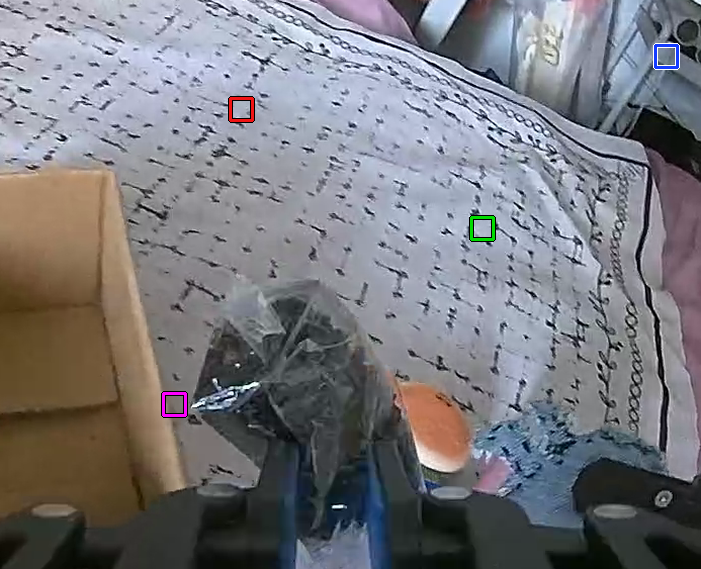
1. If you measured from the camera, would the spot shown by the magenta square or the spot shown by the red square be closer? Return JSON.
{"answer": "spot shown by the magenta square"}
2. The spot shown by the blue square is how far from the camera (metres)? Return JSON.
{"answer_m": 1.021}
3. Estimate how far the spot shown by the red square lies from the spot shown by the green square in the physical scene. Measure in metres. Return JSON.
{"answer_m": 0.218}
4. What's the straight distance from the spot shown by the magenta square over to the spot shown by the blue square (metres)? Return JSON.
{"answer_m": 0.944}
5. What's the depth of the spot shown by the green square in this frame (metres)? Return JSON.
{"answer_m": 0.582}
